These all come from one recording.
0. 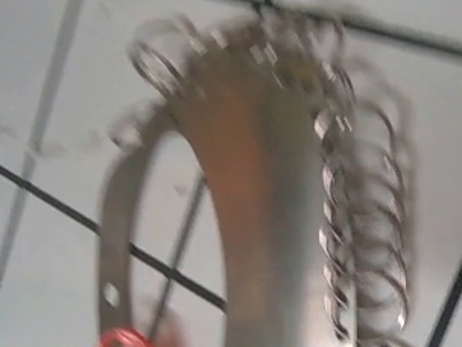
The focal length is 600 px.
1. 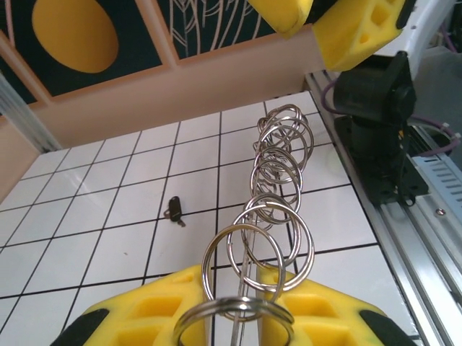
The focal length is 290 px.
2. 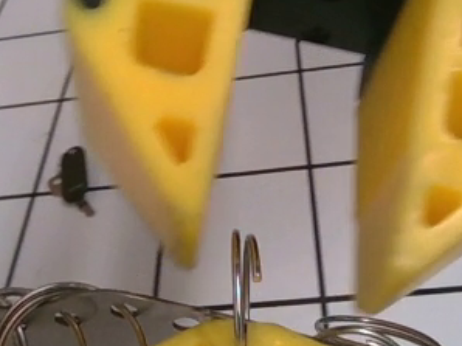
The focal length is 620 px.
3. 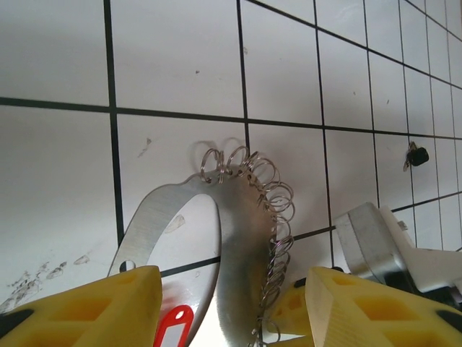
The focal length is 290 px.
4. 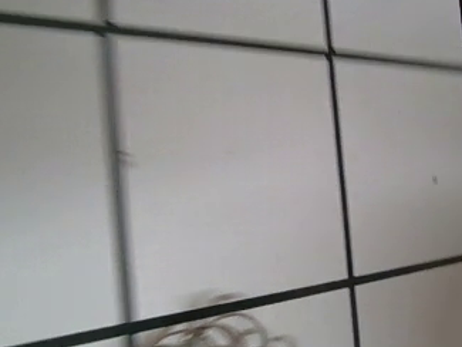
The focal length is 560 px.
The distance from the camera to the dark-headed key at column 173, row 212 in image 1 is 447 millimeters.
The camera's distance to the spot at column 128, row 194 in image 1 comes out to 523 millimeters.
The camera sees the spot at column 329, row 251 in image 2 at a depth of 375 millimeters.
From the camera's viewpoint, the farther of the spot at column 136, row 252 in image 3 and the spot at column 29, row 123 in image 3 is the spot at column 136, row 252 in image 3.
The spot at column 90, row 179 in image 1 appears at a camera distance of 594 millimeters.
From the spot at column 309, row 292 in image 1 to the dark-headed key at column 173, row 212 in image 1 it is 391 millimeters.
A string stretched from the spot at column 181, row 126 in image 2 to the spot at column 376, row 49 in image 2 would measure 67 millimeters.
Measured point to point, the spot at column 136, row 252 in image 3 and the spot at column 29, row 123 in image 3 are 88 millimeters apart.
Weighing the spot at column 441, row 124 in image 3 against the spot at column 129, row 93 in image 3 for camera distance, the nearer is the spot at column 129, row 93 in image 3.
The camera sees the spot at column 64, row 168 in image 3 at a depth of 147 millimeters.
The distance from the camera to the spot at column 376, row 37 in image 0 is 182 millimeters.
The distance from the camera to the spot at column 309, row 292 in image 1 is 72 millimeters.
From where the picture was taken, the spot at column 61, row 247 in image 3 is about 144 millimeters away.
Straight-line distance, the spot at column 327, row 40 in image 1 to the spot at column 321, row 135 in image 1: 358 millimeters.
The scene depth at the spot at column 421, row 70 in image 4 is 275 millimeters.
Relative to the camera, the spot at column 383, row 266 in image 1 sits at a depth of 310 millimeters.
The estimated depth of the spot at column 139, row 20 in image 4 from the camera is 200 millimeters.
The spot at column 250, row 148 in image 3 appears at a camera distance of 223 millimeters.
